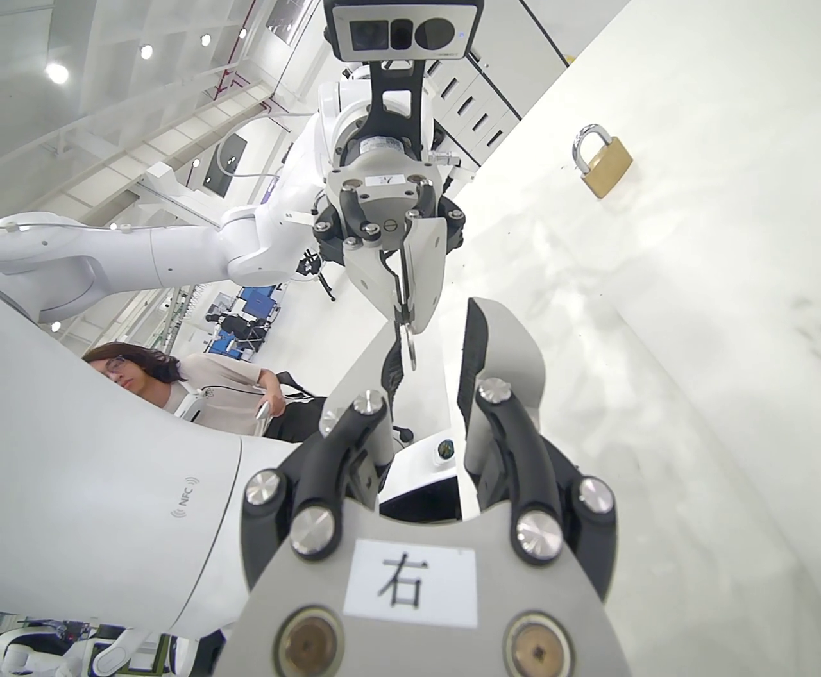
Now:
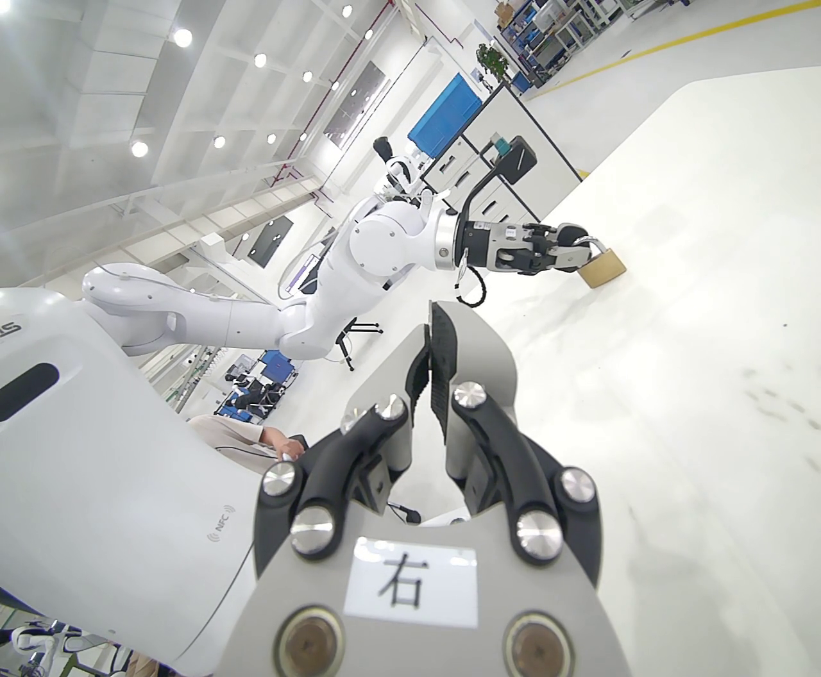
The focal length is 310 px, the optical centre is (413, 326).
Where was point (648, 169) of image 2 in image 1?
[663, 34]
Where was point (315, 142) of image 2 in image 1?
[258, 39]
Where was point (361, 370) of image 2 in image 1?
[342, 300]
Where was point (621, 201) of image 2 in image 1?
[629, 77]
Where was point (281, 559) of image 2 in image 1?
on the gripper
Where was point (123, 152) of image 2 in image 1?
[41, 80]
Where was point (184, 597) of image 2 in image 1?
[159, 576]
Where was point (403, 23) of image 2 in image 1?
out of view
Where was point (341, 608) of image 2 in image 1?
on the gripper
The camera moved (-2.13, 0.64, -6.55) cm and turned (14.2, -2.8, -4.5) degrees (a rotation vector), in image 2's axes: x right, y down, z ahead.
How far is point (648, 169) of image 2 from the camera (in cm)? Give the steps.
In image 1: (663, 34)
Lens distortion: too large to triangulate
Depth: about 42.5 cm
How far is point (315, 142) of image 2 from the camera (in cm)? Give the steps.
In image 1: (258, 39)
Lens distortion: too large to triangulate
Depth: about 546.3 cm
